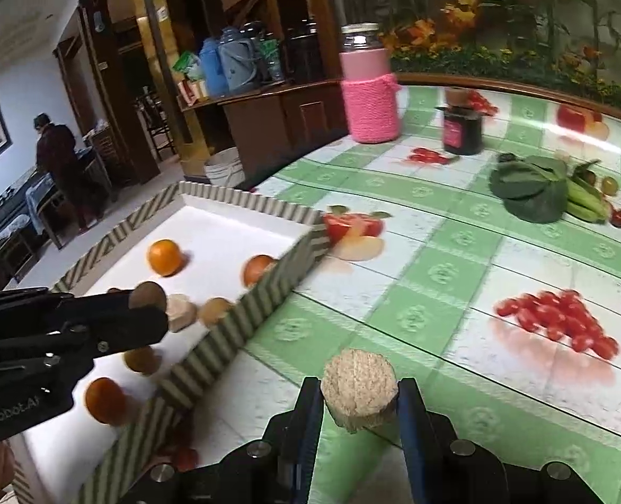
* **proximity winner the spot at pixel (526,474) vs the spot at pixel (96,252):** The spot at pixel (526,474)
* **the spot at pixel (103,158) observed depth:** 3.31 meters
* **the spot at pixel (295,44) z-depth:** 1.26 meters
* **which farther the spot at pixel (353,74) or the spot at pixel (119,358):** The spot at pixel (353,74)
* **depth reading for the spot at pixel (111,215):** 2.92 meters
